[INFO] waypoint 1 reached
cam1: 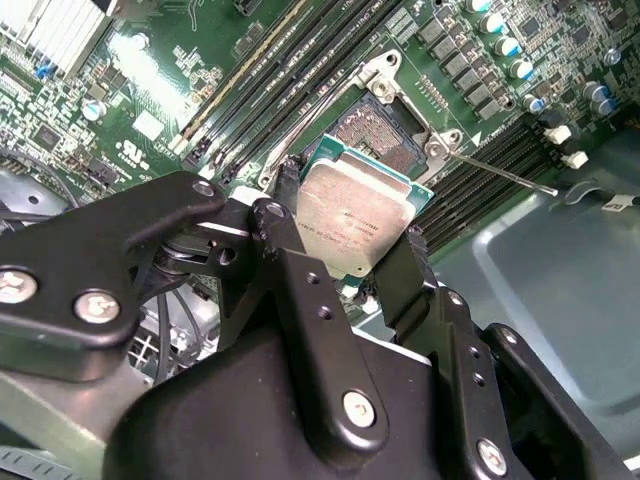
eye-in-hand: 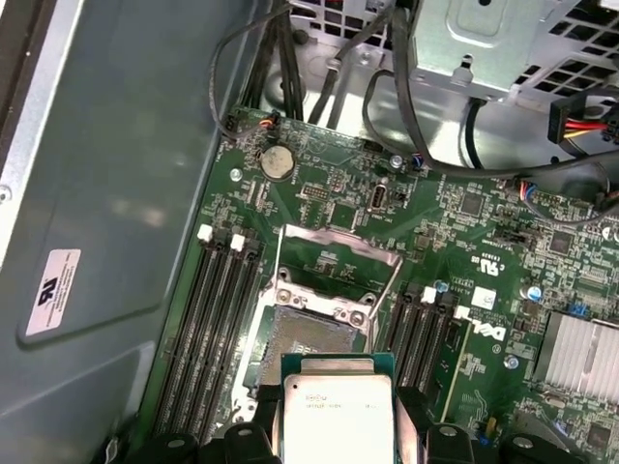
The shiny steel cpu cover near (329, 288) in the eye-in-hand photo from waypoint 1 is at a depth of 9 in.
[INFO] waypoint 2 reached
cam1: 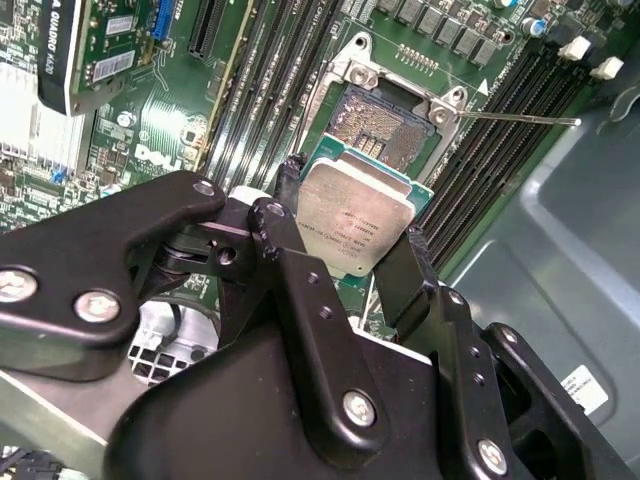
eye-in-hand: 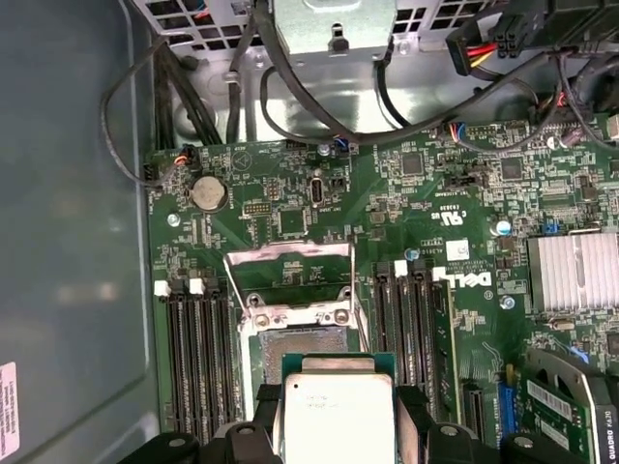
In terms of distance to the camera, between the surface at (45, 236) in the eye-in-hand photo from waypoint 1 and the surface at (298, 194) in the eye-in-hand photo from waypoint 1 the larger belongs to the surface at (298, 194) in the eye-in-hand photo from waypoint 1.
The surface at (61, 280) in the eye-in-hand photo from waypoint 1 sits 5 in from the camera.
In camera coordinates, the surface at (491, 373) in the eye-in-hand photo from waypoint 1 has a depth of 9 in.
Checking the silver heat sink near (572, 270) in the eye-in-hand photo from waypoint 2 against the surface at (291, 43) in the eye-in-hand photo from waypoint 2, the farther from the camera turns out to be the silver heat sink near (572, 270) in the eye-in-hand photo from waypoint 2.
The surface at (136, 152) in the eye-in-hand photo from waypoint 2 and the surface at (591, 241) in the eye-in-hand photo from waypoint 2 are 11 in apart.
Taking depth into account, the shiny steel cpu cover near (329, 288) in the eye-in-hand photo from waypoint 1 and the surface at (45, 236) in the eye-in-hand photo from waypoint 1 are 6 in apart.
